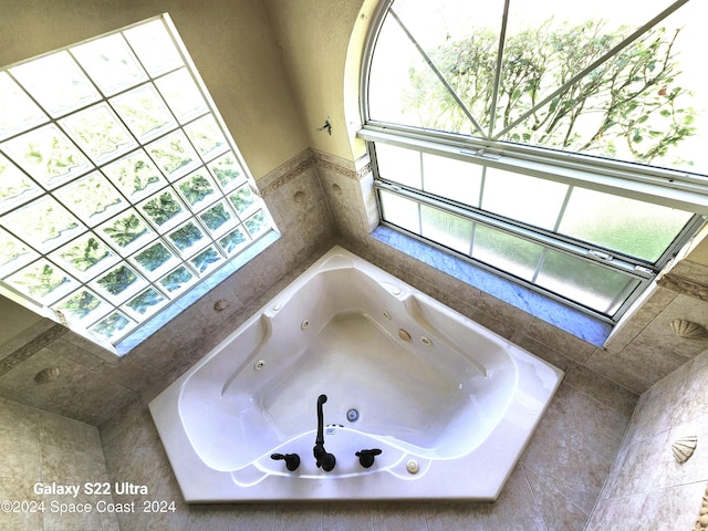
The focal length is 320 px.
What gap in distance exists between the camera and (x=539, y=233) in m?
1.61

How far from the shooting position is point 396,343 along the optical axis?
99.4 inches

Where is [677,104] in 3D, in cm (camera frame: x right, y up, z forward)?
(102, 51, 100)

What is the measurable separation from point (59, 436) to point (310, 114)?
7.49ft

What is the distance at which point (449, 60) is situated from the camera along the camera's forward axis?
138 cm

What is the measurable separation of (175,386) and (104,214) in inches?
43.9

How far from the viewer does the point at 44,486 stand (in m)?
1.42

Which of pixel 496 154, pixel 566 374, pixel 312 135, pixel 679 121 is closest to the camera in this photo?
pixel 679 121

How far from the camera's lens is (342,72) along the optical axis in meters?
1.58

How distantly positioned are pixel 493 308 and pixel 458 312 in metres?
0.22

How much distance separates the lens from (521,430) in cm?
156

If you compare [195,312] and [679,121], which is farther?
[195,312]

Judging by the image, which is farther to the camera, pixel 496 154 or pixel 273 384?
pixel 273 384

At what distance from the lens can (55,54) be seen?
1.29 m

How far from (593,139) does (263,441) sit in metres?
2.45

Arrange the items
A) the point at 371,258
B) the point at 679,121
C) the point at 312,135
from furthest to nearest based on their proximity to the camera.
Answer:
the point at 371,258, the point at 312,135, the point at 679,121

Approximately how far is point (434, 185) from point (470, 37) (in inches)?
30.3

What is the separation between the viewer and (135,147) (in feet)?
5.25

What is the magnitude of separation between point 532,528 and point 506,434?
36 cm

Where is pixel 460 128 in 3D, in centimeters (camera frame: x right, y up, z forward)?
(52, 66, 154)

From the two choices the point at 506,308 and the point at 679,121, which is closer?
the point at 679,121

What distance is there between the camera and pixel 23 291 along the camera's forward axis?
1.54m

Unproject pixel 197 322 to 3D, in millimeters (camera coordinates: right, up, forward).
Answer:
(-1074, -391, 2174)
